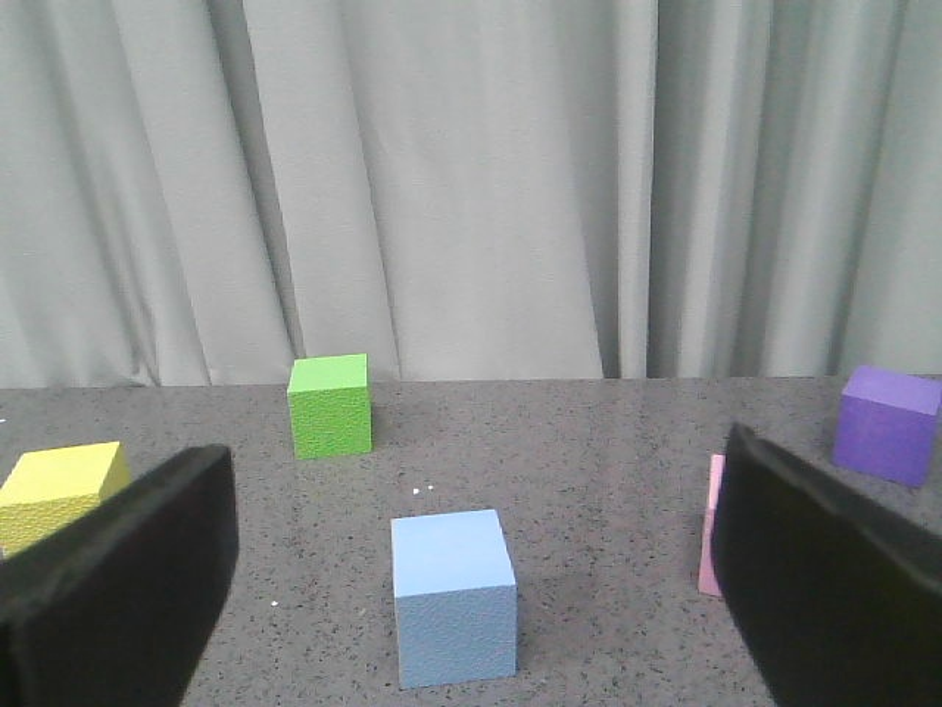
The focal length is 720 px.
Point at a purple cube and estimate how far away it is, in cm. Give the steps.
Pixel: (888, 420)
Edge pixels: (876, 475), (898, 372)
Apparent size = sqrt((898 - 876)**2 + (475 - 372)**2) = 105 px
True size ~ 7.9 cm
Distance = focal length * true size / apparent size = 720 * 7.9 / 105 = 54.2 cm
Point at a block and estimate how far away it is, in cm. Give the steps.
Pixel: (452, 570)
Edge pixels: (394, 602), (515, 594)
Apparent size = sqrt((515 - 394)**2 + (602 - 594)**2) = 121 px
True size ~ 5.9 cm
Distance = focal length * true size / apparent size = 720 * 5.9 / 121 = 35.1 cm
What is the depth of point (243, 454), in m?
0.585
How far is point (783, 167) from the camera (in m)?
0.654
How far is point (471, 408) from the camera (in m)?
0.645
